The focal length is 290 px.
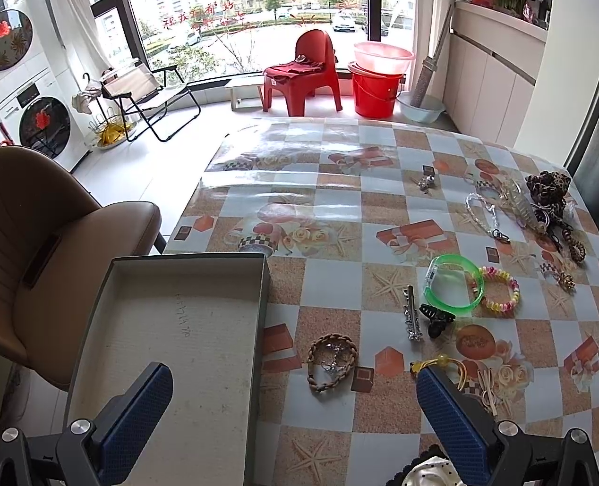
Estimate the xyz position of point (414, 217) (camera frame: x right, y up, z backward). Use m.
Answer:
(0.159, 0.039, -0.384)

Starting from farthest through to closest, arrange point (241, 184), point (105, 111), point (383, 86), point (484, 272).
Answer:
1. point (105, 111)
2. point (383, 86)
3. point (241, 184)
4. point (484, 272)

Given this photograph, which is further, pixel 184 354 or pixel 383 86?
pixel 383 86

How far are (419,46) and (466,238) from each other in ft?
5.813

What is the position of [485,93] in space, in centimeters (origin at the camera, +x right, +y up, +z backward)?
(89.9, 76.7, -107.9)

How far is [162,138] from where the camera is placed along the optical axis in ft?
5.861

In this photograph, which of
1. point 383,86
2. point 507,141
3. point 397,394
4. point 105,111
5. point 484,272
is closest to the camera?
point 397,394

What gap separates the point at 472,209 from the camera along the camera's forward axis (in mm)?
391

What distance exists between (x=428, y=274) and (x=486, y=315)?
3.47 inches

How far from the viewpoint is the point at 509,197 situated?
391 millimetres

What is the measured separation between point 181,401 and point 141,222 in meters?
0.496

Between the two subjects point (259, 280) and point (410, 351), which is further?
point (259, 280)

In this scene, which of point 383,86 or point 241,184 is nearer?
point 241,184

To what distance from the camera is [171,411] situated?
234 mm

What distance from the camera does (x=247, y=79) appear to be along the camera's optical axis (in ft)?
6.025

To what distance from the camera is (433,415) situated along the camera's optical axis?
0.271 ft

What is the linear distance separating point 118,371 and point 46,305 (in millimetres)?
434

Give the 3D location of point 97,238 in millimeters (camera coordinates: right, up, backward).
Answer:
(-488, 26, -585)

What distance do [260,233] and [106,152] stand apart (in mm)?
2194

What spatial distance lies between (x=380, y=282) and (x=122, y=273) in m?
0.325

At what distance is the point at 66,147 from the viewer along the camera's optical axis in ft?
5.337

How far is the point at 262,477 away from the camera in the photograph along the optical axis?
0.197 metres

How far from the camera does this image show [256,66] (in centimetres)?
191.8
